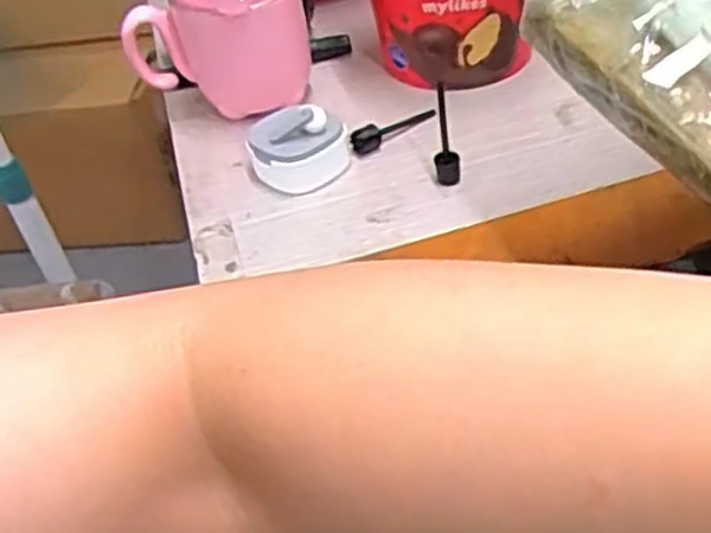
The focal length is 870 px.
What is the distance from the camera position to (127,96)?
1490 millimetres

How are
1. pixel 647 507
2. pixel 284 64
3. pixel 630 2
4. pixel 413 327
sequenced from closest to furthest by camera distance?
pixel 647 507, pixel 413 327, pixel 630 2, pixel 284 64

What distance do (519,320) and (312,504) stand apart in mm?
58

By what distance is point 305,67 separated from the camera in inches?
23.53

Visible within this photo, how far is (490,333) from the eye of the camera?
16.7 centimetres

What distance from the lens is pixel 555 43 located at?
34.3cm

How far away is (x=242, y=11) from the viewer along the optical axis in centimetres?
52.8

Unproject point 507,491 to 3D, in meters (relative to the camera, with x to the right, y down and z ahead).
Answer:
(0.028, 0.042, 0.161)

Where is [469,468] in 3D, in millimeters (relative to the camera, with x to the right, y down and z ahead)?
(21, 38, 162)

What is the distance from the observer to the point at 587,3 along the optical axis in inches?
13.54

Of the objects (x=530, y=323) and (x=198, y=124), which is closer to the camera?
(x=530, y=323)

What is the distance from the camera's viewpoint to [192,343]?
0.642 feet

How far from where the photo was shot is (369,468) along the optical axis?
0.17 metres

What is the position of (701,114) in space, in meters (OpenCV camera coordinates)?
(0.115, -0.050, 0.275)

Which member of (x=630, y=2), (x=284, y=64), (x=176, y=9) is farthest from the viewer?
(x=284, y=64)

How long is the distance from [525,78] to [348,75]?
0.416 feet

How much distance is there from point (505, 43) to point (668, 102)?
0.29 m

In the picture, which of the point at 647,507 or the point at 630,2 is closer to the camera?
the point at 647,507

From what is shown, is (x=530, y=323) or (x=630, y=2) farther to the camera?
(x=630, y=2)

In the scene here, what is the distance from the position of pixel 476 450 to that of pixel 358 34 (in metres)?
0.60

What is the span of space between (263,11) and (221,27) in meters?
0.03

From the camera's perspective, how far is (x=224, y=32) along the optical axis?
1.807 feet

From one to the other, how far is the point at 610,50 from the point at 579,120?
0.22m
